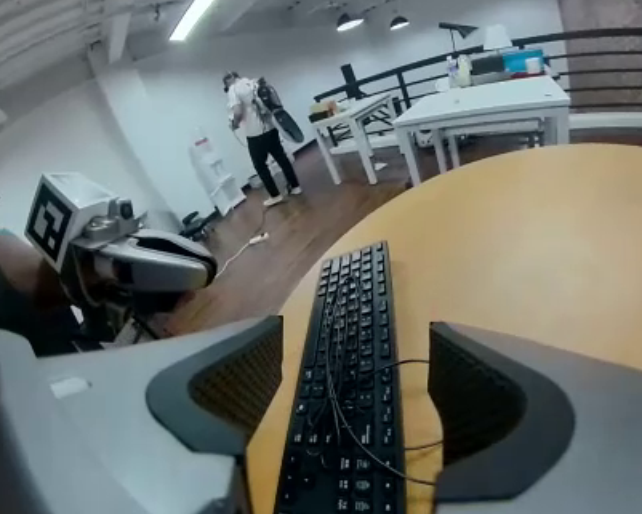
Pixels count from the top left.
Input: What's the length of the vector from point (276, 297) to point (280, 213) in meters? No need to be exact. Tell me briefly.
Output: I'd say 1.4 meters.
Input: In the actual world, point (434, 216) is how far from point (388, 63) in meters? No need to be exact. Tell me briefly.
Output: Straight line: 6.4 meters.
Input: Relative to the camera, is point (260, 76) nearer than point (199, 61)? Return a boolean.
Output: False
Input: Quick check: how far is point (199, 61) from point (260, 76) in meters? No need to be exact. Tell me briefly.
Output: They're about 1.2 meters apart.
Input: How far does the camera sit from point (434, 216) in meters? No need to be exact. Tell me briefly.
Output: About 0.4 meters.
Input: Less than 3 meters from the camera: is that where point (276, 297) is? Return a boolean.
Output: True
Input: What's nearer the camera in this picture, point (280, 213) or point (388, 63)? Tell me briefly.
Output: Should be point (280, 213).
